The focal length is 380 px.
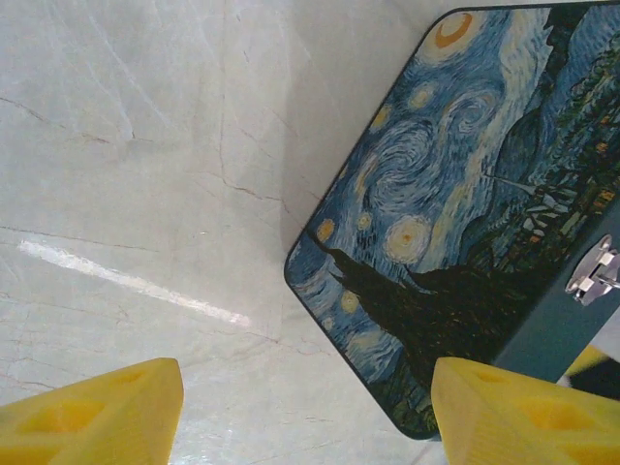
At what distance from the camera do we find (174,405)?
89 millimetres

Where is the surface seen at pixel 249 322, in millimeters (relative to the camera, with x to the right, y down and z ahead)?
(-35, 57, 245)

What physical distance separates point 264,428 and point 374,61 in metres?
0.272

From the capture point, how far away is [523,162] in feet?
0.468

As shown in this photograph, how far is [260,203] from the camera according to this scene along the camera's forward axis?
212 mm

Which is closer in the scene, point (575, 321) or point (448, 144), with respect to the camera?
point (575, 321)

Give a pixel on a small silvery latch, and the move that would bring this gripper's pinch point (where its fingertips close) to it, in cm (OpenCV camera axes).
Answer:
(596, 271), offset (10.0, -2.2, 3.7)

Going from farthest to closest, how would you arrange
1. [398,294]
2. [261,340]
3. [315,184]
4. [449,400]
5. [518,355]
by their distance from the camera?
[261,340]
[315,184]
[398,294]
[518,355]
[449,400]

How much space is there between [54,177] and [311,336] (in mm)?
187

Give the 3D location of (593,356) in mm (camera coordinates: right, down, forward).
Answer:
(278, 118, 362)

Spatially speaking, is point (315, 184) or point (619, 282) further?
point (315, 184)

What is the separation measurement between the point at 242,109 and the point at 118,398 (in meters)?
0.148

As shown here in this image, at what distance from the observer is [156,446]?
0.257 ft

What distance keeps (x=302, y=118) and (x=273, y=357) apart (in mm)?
164

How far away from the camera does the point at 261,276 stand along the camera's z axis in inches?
9.17

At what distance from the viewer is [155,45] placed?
0.158 m

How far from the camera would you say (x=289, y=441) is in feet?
1.043

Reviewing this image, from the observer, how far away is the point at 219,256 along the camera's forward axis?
0.215 meters
